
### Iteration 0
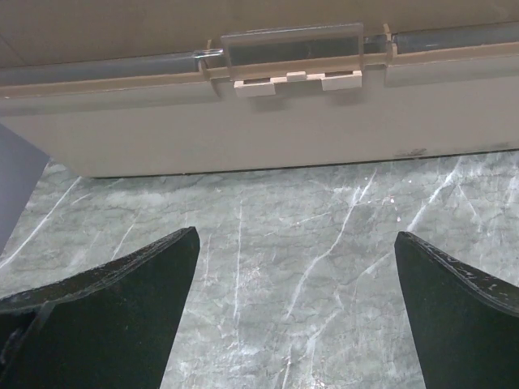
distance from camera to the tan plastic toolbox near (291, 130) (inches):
9

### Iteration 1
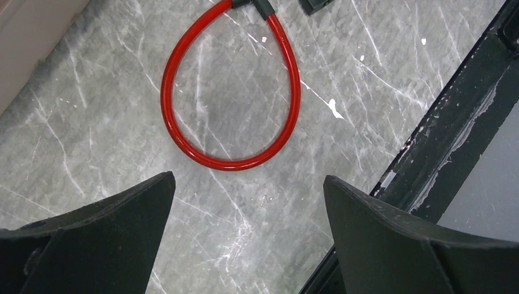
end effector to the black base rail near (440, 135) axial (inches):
8

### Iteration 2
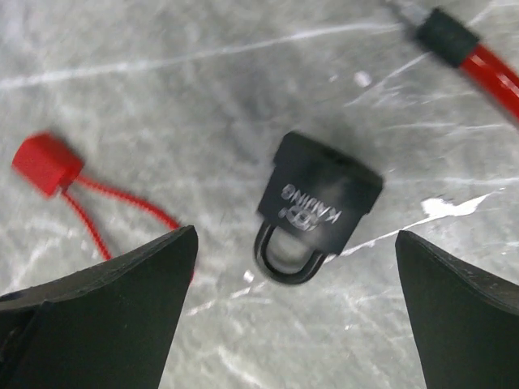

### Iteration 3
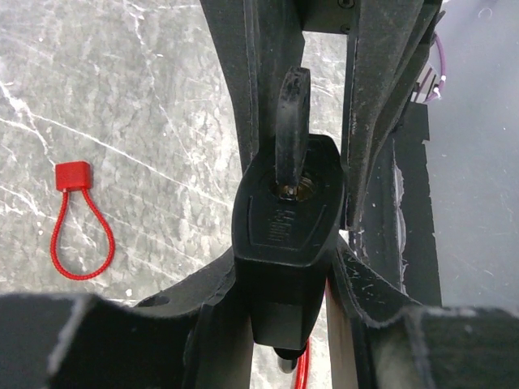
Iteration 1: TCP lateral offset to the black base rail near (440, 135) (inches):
11 right
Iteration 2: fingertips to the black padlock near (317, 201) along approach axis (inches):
1
